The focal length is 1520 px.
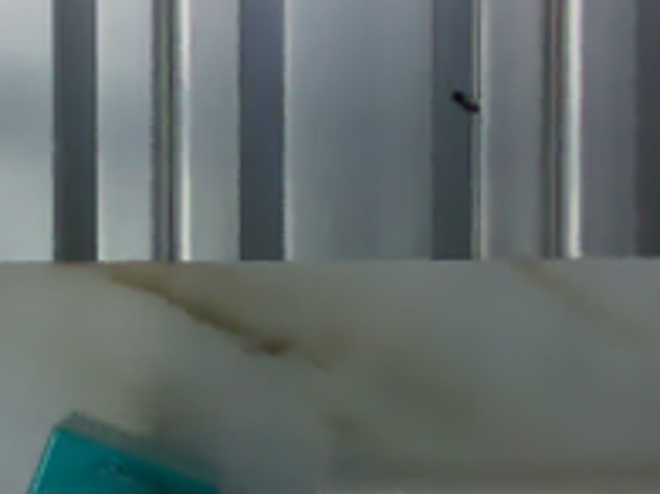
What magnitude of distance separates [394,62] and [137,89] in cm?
5.8

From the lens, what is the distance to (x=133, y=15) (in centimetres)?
35.0

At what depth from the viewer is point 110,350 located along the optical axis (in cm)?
28.6

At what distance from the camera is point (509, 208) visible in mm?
351

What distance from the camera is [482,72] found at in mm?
352

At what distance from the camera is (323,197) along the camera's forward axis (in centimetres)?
35.0

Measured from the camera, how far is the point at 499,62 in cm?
35.2

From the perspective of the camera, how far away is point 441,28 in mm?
352

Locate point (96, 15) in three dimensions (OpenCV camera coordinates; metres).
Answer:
(-0.053, -0.054, 0.350)

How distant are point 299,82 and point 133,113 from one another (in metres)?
0.04

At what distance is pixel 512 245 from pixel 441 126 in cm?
3.1

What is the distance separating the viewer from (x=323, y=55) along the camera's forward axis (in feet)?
1.15

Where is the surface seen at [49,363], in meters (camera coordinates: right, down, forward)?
(-0.053, 0.022, 0.286)

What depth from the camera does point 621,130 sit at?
0.35 m

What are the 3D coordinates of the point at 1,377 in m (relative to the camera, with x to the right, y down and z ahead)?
(-0.062, 0.025, 0.285)
